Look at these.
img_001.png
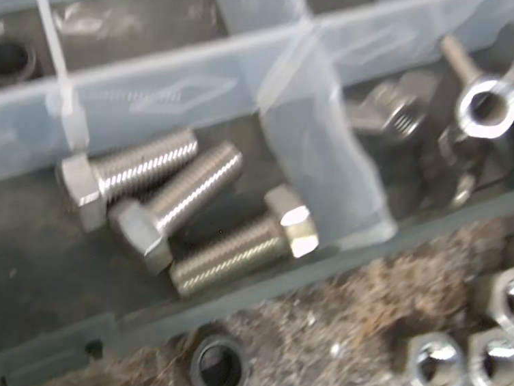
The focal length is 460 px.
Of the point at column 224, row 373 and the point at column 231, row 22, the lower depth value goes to the point at column 224, row 373.
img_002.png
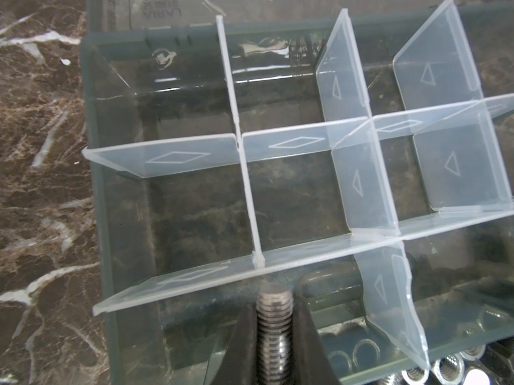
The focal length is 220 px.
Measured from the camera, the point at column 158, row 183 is 6.4 inches away.
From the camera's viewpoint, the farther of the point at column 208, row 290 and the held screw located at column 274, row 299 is the point at column 208, row 290.
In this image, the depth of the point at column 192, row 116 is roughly 6.6 inches.
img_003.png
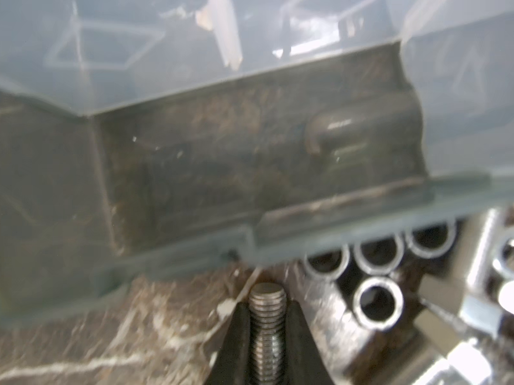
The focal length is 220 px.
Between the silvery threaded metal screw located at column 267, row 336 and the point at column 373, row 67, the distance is 4.3 inches.
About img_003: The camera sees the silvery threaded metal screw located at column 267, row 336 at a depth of 2.9 inches.
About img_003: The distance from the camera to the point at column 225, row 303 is 4.0 inches.
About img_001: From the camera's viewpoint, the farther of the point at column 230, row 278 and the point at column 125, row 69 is the point at column 230, row 278.
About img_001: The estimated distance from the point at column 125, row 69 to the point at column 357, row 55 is 3.6 inches.
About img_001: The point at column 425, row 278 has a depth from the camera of 7.8 inches.
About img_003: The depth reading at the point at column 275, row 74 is 3.8 inches.
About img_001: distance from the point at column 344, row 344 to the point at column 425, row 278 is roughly 1.7 inches
